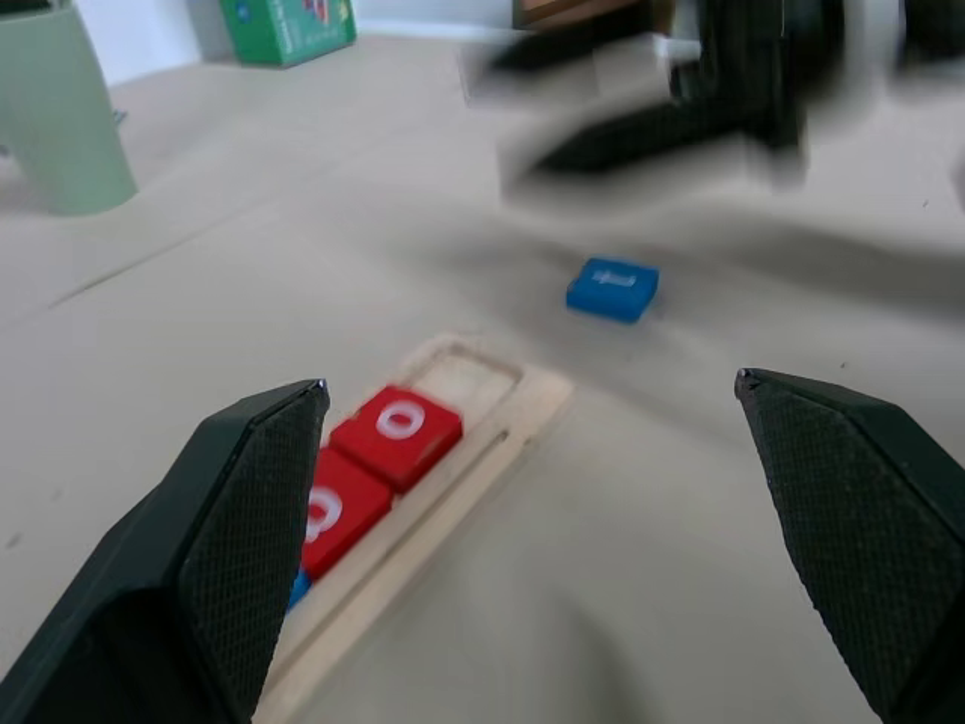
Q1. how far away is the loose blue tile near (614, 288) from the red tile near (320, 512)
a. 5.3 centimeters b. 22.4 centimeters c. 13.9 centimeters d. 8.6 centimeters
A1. c. 13.9 centimeters

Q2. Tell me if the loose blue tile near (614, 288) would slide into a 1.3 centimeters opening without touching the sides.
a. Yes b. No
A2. b. No

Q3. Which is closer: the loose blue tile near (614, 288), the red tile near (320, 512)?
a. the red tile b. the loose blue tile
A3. a. the red tile

